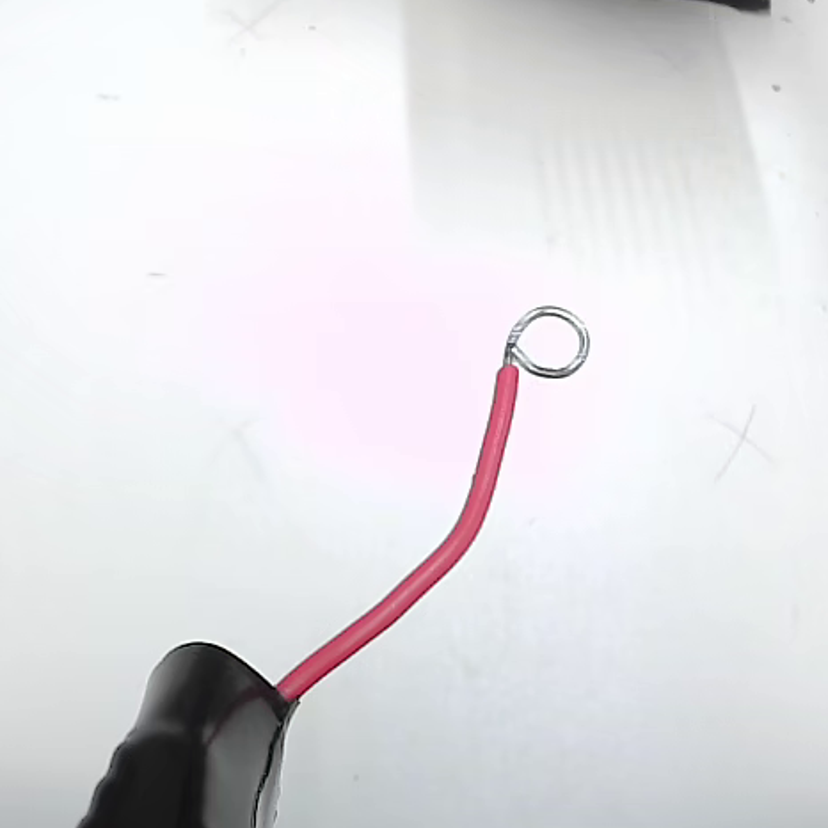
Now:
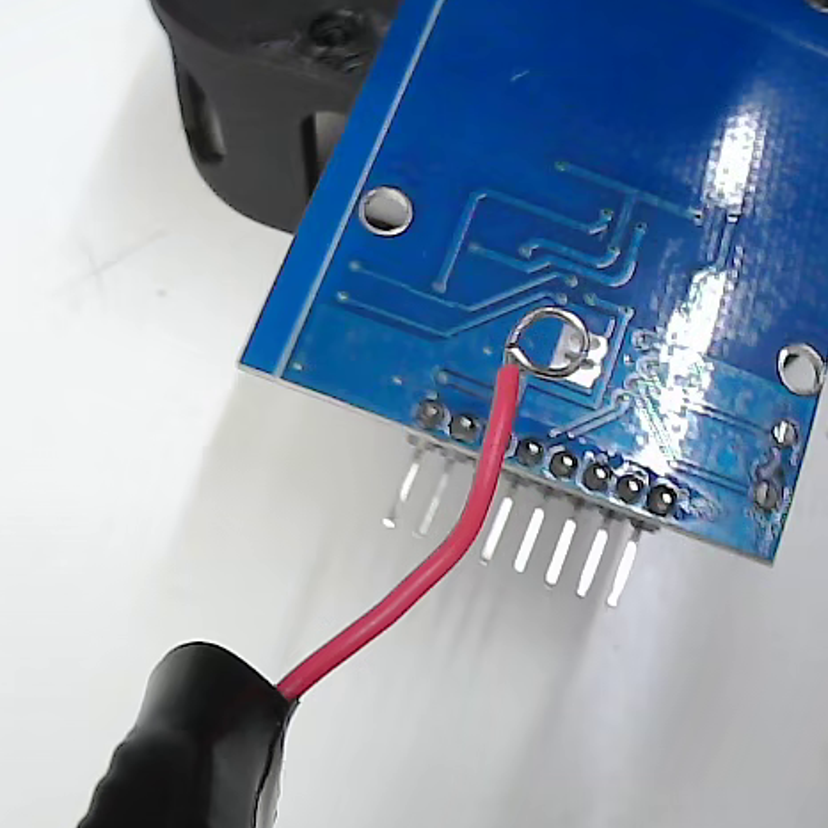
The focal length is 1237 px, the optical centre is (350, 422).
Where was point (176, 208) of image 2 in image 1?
out of view
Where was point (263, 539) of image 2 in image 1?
[480, 160]
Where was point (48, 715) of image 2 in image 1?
[351, 347]
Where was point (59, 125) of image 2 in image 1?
out of view
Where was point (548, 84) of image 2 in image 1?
out of view
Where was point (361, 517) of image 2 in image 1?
[549, 129]
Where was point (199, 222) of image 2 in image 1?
out of view
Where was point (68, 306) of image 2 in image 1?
[231, 53]
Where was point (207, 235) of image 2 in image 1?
out of view
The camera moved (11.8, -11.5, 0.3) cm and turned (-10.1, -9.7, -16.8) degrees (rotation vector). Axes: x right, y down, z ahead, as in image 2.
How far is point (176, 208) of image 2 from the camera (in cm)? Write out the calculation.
Same point in image 1: out of view, so can't triangulate
Depth by eye ≈ 27.8 cm
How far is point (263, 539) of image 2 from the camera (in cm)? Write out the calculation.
Same point in image 1: (480, 160)
Lens distortion: small
With the camera's turn undone = (480, 160) rotated by (10.1, 9.7, 16.8) degrees = (820, -5)
Shift in x = 820 - 263 = 557 px
Pixels from centre = 820 - 350 = 470 px
Depth = (focal length · move right - pixels from centre · move ahead) / shift = (1237 · 11.8 - 470 · 0.3) / 557 = (14596.6 - 141) / 557 = 14455.6 / 557 = 26.0 cm
